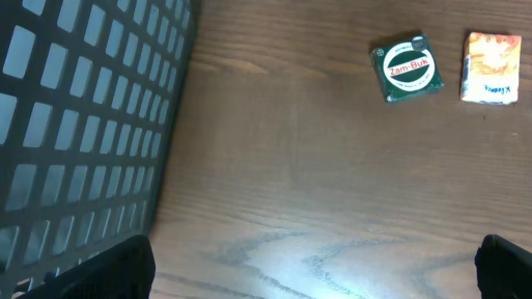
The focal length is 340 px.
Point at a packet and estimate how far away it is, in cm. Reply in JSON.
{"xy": [490, 83], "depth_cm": 36.2}
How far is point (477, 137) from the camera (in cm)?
38.4
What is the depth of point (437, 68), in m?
0.375
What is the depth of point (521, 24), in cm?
39.6
